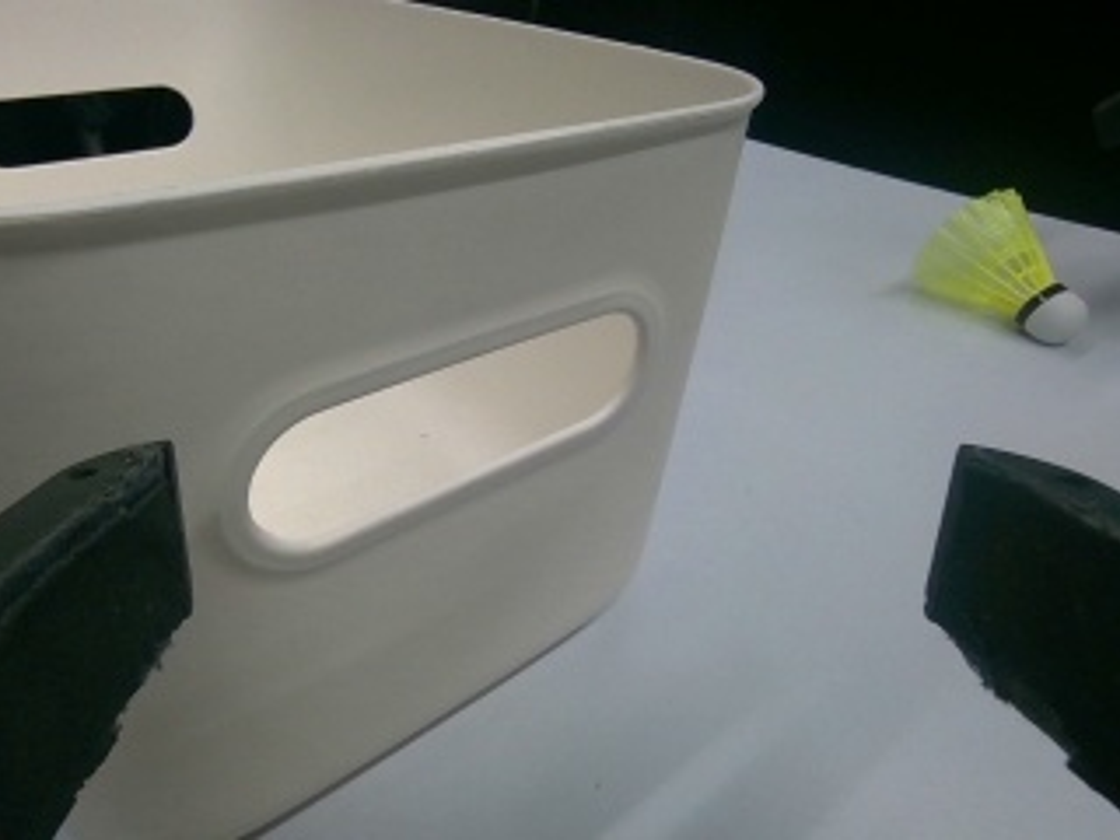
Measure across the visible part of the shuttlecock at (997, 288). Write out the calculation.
Actual span ≈ 7.4 cm
Opposite edges: (953, 216), (1027, 335)
Span in pixels = sqrt((1027 - 953)^2 + (335 - 216)^2) = 140 px
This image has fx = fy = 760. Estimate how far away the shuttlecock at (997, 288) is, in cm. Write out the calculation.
Distance from the camera = focal length * actual span / span in pixels = 760 * 7.4 / 140 = 40.2 cm
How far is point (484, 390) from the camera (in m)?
0.289
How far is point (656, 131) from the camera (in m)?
0.137
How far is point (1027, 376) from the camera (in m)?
0.363
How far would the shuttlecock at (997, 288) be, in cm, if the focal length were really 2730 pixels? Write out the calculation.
Distance from the camera = focal length * actual span / span in pixels = 2730 * 7.4 / 140 = 144.3 cm
